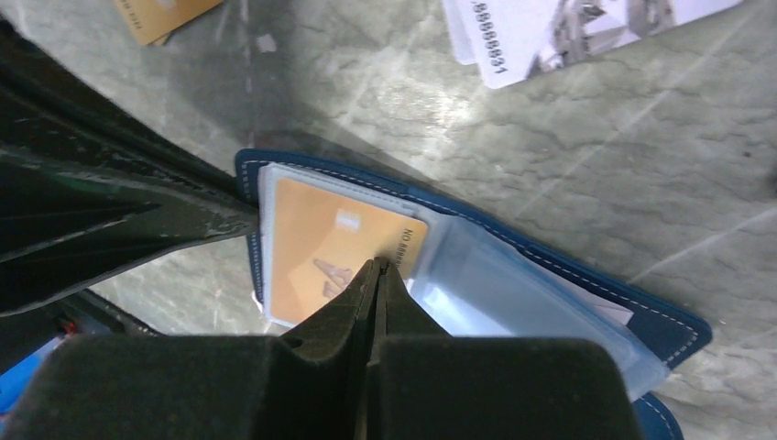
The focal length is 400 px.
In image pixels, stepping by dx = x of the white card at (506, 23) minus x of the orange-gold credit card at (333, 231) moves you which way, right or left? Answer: right
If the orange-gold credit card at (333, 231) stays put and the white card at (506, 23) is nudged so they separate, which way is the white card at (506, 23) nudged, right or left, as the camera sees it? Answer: right
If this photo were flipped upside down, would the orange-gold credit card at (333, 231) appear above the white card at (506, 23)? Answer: yes
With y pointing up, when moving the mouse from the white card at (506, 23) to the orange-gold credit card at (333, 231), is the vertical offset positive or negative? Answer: negative
